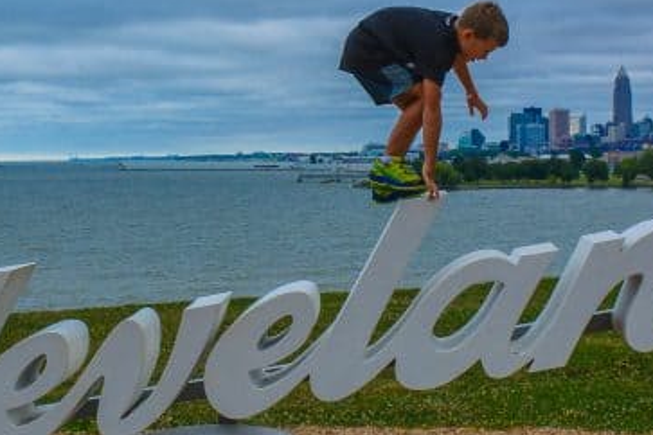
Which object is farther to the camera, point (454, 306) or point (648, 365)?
point (454, 306)

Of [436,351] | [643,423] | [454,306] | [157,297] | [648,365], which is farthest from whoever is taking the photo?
[157,297]

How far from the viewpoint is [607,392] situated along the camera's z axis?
1613 cm

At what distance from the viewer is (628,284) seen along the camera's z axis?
349 inches

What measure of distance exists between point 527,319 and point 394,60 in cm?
1568

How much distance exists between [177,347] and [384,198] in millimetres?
1690

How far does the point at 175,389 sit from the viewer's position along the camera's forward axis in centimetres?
888

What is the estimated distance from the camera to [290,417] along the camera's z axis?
15.0 meters

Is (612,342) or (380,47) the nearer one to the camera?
(380,47)

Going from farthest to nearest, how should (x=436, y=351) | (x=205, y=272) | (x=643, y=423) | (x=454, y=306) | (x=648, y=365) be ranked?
1. (x=205, y=272)
2. (x=454, y=306)
3. (x=648, y=365)
4. (x=643, y=423)
5. (x=436, y=351)

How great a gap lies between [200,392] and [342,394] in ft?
3.12

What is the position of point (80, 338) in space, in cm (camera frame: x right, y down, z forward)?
(-160, 79, 904)

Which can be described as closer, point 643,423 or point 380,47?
point 380,47

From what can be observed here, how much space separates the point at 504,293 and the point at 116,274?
39639 millimetres

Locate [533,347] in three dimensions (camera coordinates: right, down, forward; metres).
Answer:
(1.30, 0.82, 8.83)

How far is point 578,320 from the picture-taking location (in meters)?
8.86

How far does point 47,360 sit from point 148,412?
728 millimetres

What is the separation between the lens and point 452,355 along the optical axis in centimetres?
879

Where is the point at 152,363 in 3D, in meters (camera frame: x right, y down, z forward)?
(-1.13, 0.95, 8.99)

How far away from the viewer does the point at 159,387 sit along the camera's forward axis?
8.86 m

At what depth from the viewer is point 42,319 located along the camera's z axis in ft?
82.7

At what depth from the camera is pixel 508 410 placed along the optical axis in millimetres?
15062

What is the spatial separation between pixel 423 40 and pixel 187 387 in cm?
272
